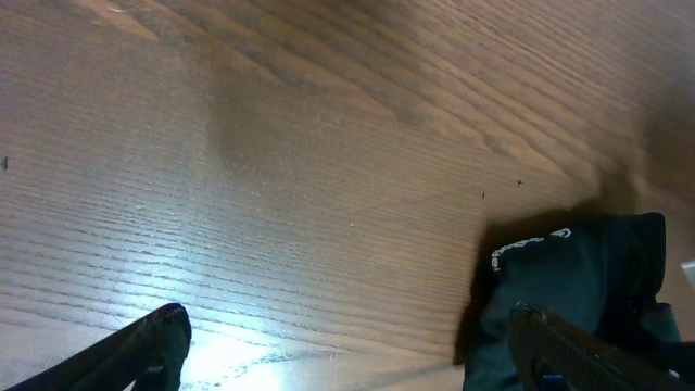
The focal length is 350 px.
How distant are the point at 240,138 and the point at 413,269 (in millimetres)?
164

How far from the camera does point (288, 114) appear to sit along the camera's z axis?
0.780ft

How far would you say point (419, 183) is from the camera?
0.901 feet

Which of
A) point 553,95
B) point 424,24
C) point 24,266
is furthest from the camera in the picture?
point 553,95

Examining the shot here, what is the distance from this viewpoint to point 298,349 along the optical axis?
25.9 cm

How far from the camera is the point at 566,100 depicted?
31.2 centimetres

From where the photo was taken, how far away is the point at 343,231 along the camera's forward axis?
0.260m

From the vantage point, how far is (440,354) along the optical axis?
11.81 inches

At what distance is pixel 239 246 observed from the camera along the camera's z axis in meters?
0.237

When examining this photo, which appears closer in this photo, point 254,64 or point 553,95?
point 254,64

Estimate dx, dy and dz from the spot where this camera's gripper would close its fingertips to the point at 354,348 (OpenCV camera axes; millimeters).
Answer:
(4, 84, 178)

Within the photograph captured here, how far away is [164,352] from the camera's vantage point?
8.3cm

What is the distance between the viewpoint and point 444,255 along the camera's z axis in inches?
11.40

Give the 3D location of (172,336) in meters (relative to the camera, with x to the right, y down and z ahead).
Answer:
(-0.044, 0.034, 0.086)

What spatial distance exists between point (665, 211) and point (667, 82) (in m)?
0.133

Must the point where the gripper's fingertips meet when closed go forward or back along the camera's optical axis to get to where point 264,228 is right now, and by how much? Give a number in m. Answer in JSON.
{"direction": "forward", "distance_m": 0.146}

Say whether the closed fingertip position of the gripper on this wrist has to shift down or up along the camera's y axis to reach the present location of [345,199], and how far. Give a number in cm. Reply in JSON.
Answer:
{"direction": "up", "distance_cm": 3.2}

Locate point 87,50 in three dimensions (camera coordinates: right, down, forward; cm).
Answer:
(-15.0, -8.3, 19.8)

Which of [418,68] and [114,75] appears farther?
[418,68]

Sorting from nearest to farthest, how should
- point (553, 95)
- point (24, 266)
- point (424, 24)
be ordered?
point (24, 266)
point (424, 24)
point (553, 95)

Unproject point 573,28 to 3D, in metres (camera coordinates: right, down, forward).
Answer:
(0.195, -0.147, 0.305)

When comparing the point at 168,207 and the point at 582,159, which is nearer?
the point at 168,207

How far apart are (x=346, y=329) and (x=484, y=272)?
0.129 m

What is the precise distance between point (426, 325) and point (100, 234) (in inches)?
9.59

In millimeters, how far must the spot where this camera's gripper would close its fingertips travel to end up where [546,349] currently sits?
48

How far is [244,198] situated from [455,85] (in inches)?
7.11

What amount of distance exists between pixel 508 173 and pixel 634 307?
0.521ft
